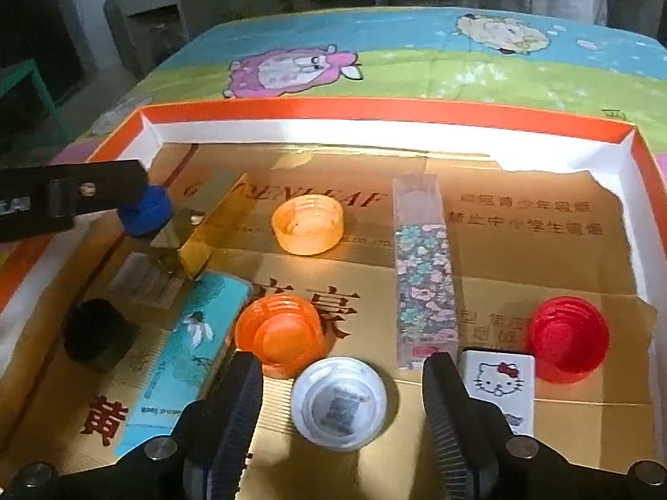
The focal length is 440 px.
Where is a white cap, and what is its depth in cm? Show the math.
Position in the image: (339, 402)
Edge pixels: (290, 404), (387, 404)
Size in the image = 387 − 290 = 97 px
Real size ≈ 3.1 cm
Distance = focal length × real size ÷ size in the image = 440 × 3.1 ÷ 97 = 14.1 cm
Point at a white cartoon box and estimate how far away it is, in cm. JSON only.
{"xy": [502, 379], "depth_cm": 12.8}
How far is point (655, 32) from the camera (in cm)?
89.2
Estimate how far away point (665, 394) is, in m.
0.12
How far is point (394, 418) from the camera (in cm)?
13.7
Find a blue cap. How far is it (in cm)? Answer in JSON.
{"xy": [141, 219], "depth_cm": 20.7}
